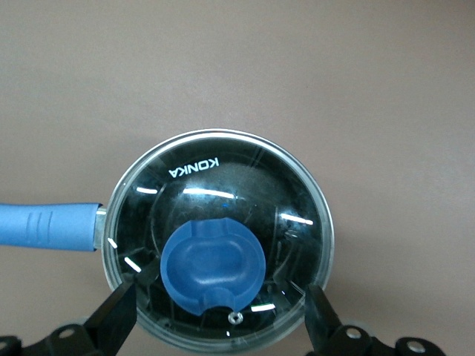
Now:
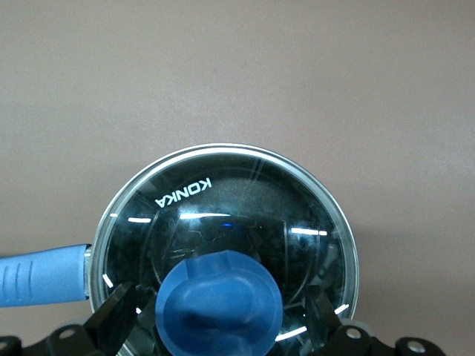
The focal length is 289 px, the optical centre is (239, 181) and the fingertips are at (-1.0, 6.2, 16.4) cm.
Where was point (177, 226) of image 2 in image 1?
[185, 195]
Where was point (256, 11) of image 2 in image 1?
[272, 12]
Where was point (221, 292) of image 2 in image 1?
[216, 252]
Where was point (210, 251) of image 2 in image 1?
[211, 218]
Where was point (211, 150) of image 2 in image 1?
[221, 135]
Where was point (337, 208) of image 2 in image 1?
[323, 201]
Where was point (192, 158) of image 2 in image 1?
[205, 139]
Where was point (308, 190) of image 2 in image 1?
[299, 181]
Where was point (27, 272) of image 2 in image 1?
[47, 220]
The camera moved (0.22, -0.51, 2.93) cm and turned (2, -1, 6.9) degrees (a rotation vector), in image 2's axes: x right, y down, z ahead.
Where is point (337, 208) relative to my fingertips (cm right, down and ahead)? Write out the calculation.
Same point in image 1: (323, 201)
Lens distortion: small
With the camera's turn undone = (323, 201) rotated by (-2, 1, -6.9) degrees = (331, 201)
Disparity in y = 201 − 208 = -7 px, too small to triangulate
Depth ≈ 17.3 cm
Right of the camera = (x − centre x) × depth / focal length = (337 − 239) × 17.3 / 289 = 5.9 cm
Down from the camera = (y − centre y) × depth / focal length = (208 − 181) × 17.3 / 289 = 1.6 cm
From the fingertips = (right, down, depth) − fingertips = (5.9, 1.6, 17.3) − (-1.0, 6.2, 16.4) = (6.9, -4.6, 0.9) cm
If I closed now, would that point be between the fingertips? no
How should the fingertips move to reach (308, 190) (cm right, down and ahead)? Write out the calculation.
Same point in image 1: (299, 181)
Lens distortion: small
With the camera's turn undone = (299, 181) rotated by (-2, 1, -6.9) degrees = (304, 184)
Disparity in y = 184 − 190 = -6 px, too small to triangulate
Depth ≈ 17.4 cm
Right of the camera = (x − centre x) × depth / focal length = (308 − 239) × 17.4 / 289 = 4.2 cm
Down from the camera = (y − centre y) × depth / focal length = (190 − 181) × 17.4 / 289 = 0.5 cm
From the fingertips = (right, down, depth) − fingertips = (4.2, 0.5, 17.4) − (-1.0, 6.2, 16.4) = (5.2, -5.7, 1.0) cm
If I closed now, would that point be between the fingertips? no
